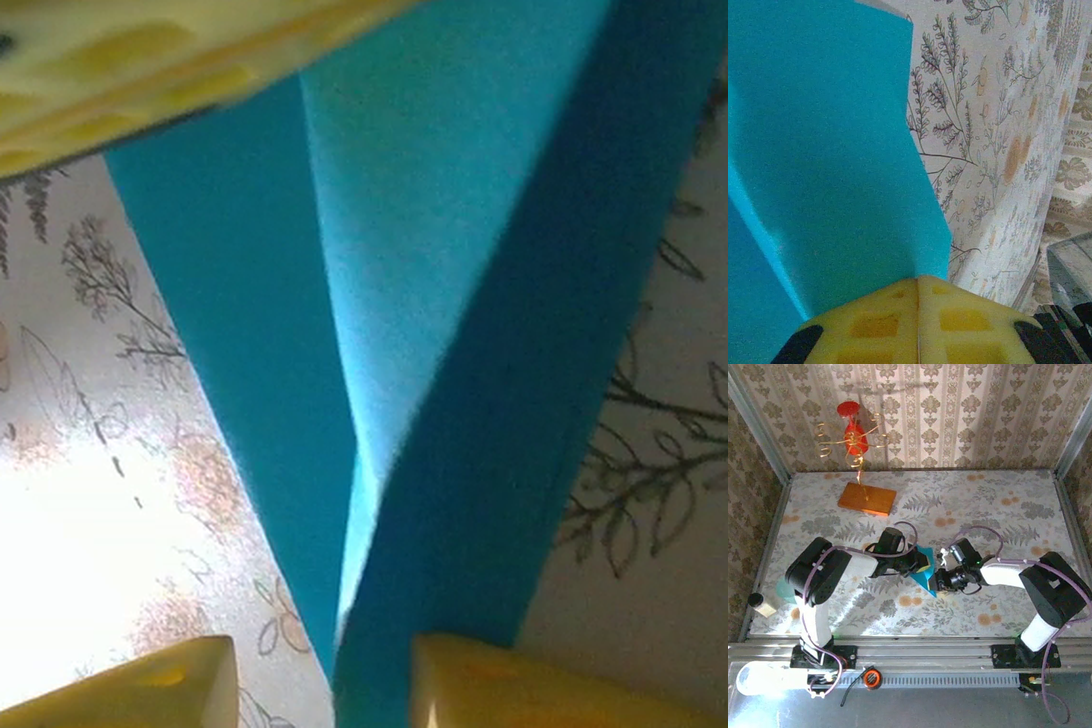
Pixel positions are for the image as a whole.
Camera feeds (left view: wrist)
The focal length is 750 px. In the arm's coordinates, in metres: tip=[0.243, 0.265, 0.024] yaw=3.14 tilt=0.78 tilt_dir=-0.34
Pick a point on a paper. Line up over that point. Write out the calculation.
Paper: at (501, 252)
Where the gripper would land: (345, 655)
Error right in the picture ≈ 0.021 m
Error up in the picture ≈ 0.051 m
Picture right, in the arm's axes = (cos(yaw), sin(yaw)) = (cos(3.14), sin(3.14)) = (-1.000, 0.002)
Picture up, in the arm's axes = (-sin(yaw), cos(yaw)) = (-0.002, -1.000)
Move = error right × picture right + error up × picture up = 0.021 × (-1.000, 0.002) + 0.051 × (-0.002, -1.000) = (-0.021, -0.051) m
Target = tip + move = (0.243, 0.265) + (-0.021, -0.051) = (0.222, 0.214) m
Length of the move = √((-0.021)² + (-0.051)²) = 0.055 m
Lined up to begin with (within 0.02 m)? 0.055 ≥ 0.02, so no
